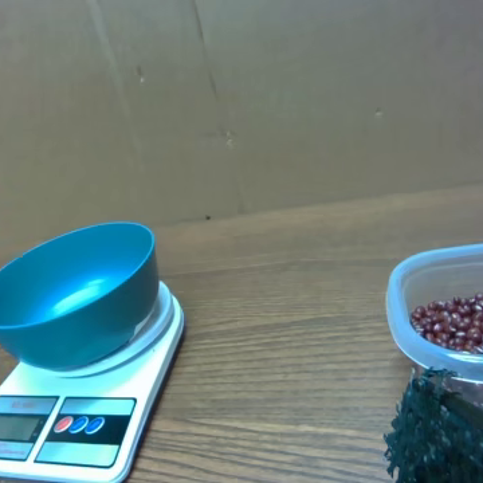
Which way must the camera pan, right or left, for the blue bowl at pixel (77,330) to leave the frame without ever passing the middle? right
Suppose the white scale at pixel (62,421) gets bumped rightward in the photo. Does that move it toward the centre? yes
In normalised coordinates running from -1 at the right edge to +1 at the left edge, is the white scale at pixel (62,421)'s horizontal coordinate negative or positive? positive
